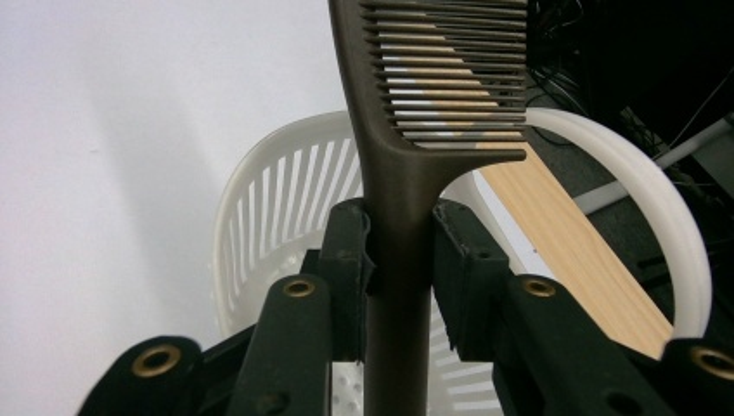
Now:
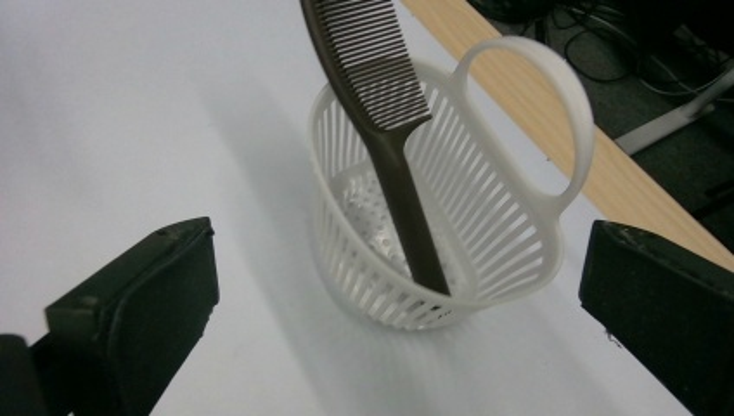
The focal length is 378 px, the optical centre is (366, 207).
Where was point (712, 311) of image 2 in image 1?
on the gripper
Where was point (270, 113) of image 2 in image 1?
[192, 147]
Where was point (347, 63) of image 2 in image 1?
moved
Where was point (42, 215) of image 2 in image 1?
out of view
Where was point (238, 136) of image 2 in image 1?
[136, 174]
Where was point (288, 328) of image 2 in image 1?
out of view
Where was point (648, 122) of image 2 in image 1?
[592, 189]
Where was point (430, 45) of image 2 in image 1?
hidden
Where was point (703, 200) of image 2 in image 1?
[635, 271]
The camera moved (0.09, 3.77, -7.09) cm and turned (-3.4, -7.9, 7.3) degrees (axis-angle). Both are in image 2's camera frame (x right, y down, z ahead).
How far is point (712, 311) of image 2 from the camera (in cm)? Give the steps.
In image 1: it moves with the camera, so can't triangulate
Depth ≈ 6.4 cm
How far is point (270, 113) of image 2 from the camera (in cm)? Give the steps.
In image 1: (192, 147)
Lens distortion: small
With the camera's turn undone = (192, 147) rotated by (3.4, 7.9, -7.3) degrees = (243, 146)
Parallax in y = 146 - 113 = 33 px
Pixels from centre = 146 - 207 = -61 px
Depth = (focal length · move down - pixels from centre · move ahead) / parallax = (378 · 3.77 - (-61) · (-7.09)) / 33 = (1425.06 - 432.49) / 33 = 992.57 / 33 = 30.1 cm
